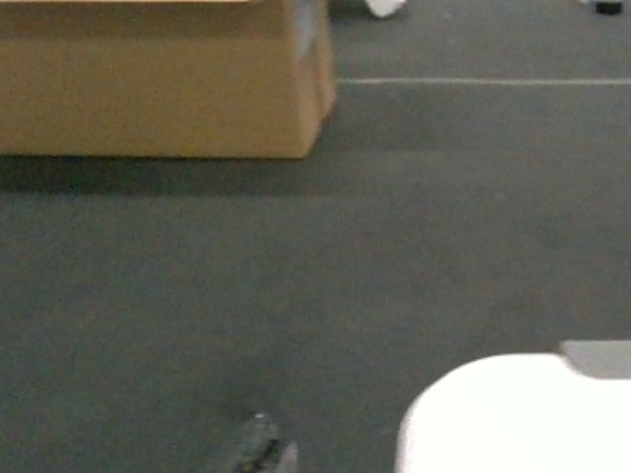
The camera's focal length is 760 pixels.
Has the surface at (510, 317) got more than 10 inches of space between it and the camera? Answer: yes
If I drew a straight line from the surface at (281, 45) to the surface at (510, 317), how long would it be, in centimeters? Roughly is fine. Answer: 50 centimeters
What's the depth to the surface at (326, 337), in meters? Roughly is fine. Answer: 0.71 meters
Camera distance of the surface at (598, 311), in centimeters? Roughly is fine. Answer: 71 centimeters
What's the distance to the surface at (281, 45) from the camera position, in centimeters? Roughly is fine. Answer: 101 centimeters
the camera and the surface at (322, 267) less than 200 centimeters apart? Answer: yes
